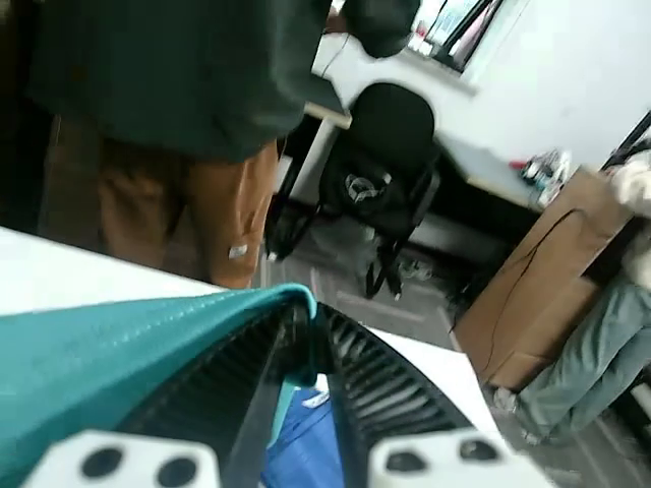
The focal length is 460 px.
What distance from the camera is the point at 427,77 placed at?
75.83 inches

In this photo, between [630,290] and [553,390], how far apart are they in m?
0.442

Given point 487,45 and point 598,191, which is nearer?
point 598,191

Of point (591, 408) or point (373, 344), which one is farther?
point (591, 408)

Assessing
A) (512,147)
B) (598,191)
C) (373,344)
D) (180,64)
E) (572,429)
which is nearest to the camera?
(373,344)

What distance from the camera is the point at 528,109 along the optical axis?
2054 mm

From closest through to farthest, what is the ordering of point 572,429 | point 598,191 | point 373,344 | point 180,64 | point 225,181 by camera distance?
point 373,344
point 180,64
point 225,181
point 598,191
point 572,429

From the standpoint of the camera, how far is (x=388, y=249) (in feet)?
6.446

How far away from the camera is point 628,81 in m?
2.027

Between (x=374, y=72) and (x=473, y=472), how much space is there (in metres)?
1.963

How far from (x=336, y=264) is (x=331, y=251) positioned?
8.8cm

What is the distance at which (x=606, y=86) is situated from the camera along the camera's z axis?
2035 mm

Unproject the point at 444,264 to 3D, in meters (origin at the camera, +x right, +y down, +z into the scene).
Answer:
(0.547, 0.103, 2.315)

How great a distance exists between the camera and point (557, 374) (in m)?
1.586

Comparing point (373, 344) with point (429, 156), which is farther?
point (429, 156)

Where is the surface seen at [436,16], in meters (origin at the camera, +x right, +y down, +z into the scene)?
(0.397, -0.894, 1.808)

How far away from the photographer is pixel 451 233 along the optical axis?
2.221 meters

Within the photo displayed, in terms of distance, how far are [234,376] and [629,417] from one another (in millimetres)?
2482

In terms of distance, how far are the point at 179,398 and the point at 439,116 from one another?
2077mm

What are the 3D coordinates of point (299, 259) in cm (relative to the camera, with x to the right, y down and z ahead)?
(-15.7, 6.7, 198.7)

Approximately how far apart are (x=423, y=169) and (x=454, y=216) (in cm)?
32.9

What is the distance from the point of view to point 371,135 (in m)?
1.867

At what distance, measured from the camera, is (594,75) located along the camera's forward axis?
2005mm
